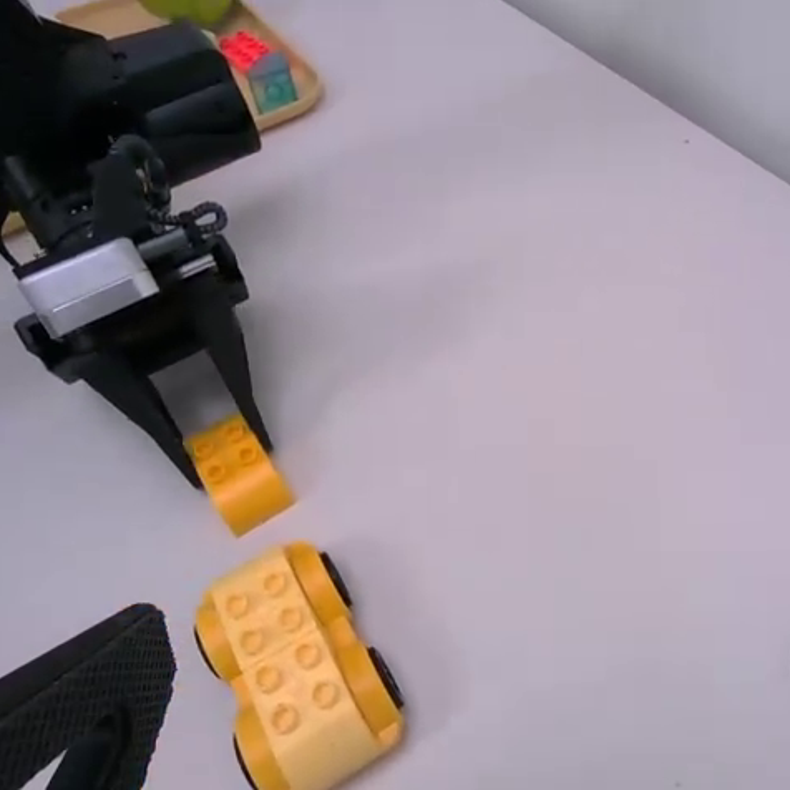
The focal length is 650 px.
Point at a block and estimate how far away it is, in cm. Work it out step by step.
Position in the image: (244, 483)
Edge pixels: (211, 429), (266, 520)
Apparent span = √((266 - 211)² + (520 - 429)²) = 106 px
Actual span ≈ 5.4 cm
Depth = focal length × actual span / apparent span = 650 × 5.4 / 106 = 33.1 cm
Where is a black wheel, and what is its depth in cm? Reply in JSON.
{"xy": [384, 672], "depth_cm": 25.7}
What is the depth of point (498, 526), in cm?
31.1
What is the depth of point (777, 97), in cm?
44.2
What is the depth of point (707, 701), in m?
0.266
